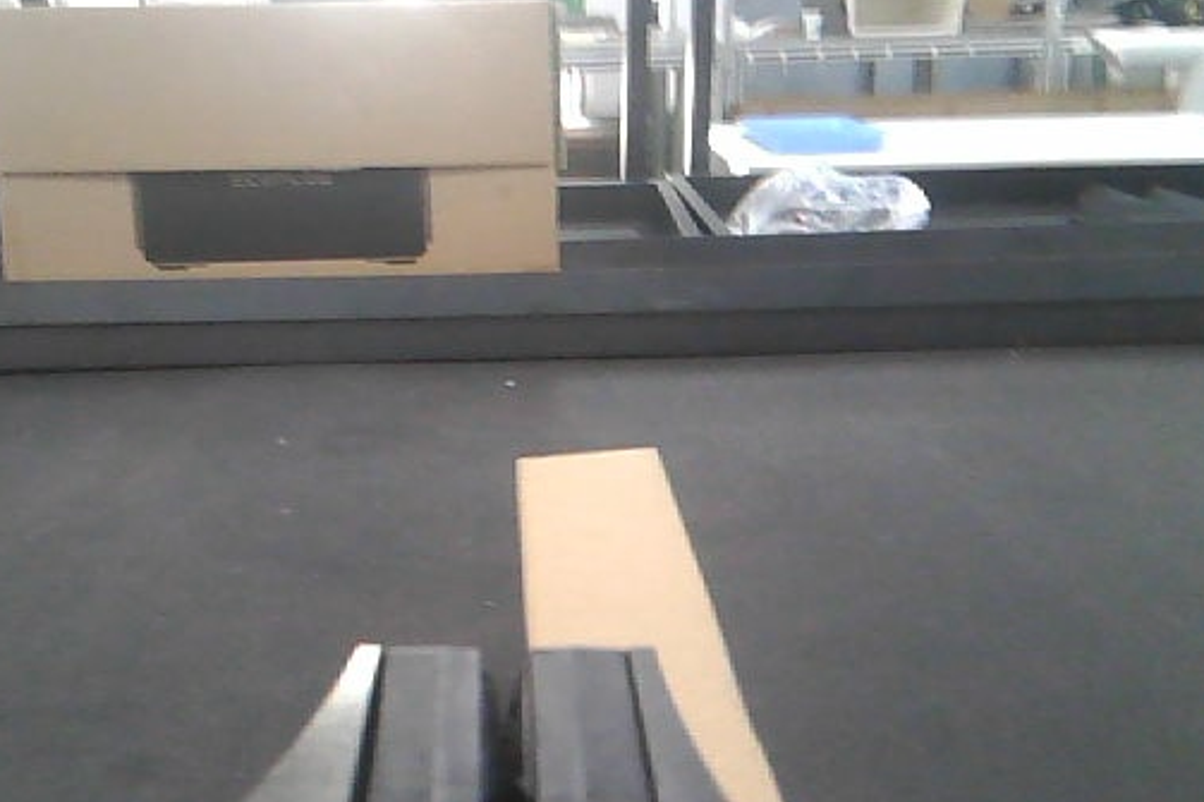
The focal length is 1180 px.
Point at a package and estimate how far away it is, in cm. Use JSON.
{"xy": [815, 199], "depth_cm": 173.1}
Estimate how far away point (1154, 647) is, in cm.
59.0
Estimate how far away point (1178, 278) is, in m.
1.002
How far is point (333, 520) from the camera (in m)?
0.741
